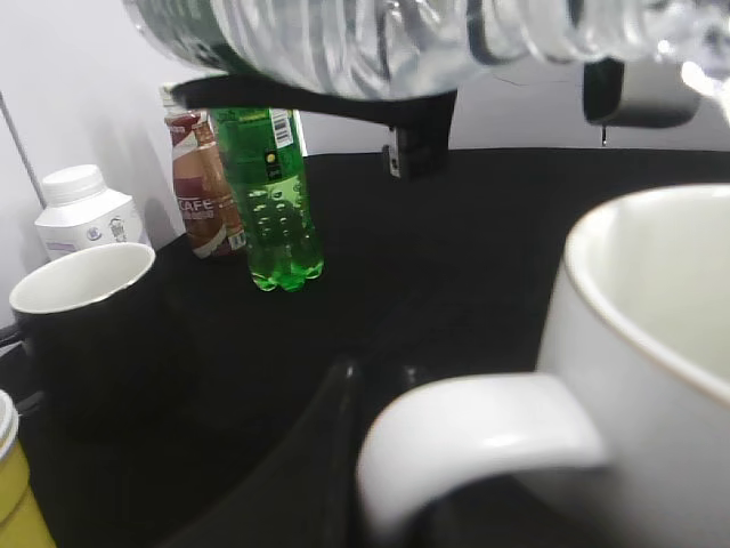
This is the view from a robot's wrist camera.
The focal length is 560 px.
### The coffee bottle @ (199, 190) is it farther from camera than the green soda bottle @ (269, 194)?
yes

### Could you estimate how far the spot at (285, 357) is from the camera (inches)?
The depth is 13.2 in.

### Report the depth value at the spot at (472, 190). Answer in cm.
Looks like 53.0 cm.

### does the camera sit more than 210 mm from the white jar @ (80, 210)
yes

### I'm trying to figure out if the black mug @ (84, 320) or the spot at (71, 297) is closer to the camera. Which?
The black mug @ (84, 320) is nearer.

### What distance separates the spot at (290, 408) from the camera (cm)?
Maybe 29.6 cm.

